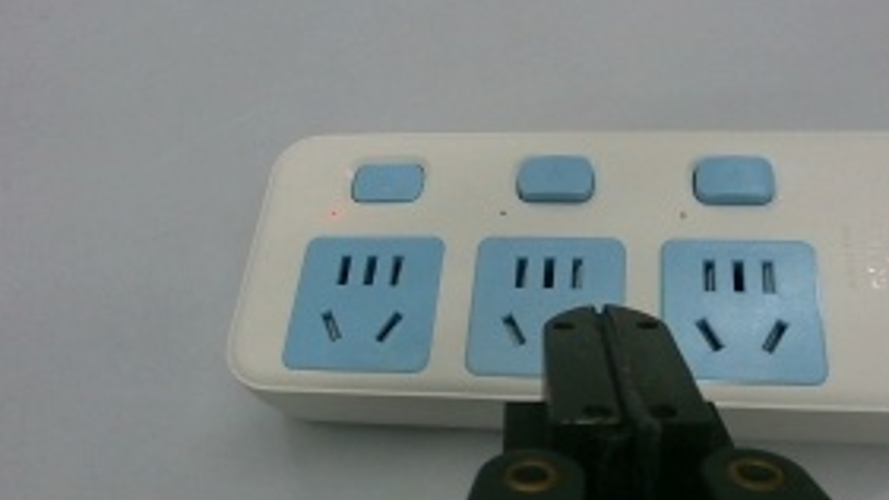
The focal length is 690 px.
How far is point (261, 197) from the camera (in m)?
0.210
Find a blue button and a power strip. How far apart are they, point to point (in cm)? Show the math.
Blue button: at (732, 178), depth ~ 15.9 cm
Power strip: at (773, 238), depth ~ 15.5 cm
Gap in the image plane ~ 1.7 cm
Depth gap = 15.9 - 15.5 = 0.4 cm
Distance = sqrt(gap in the image plane**2 + depth gap**2) = sqrt(1.7**2 + 0.4**2) = 1.7 cm
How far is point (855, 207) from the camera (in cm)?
15.6
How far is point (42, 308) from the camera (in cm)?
20.1
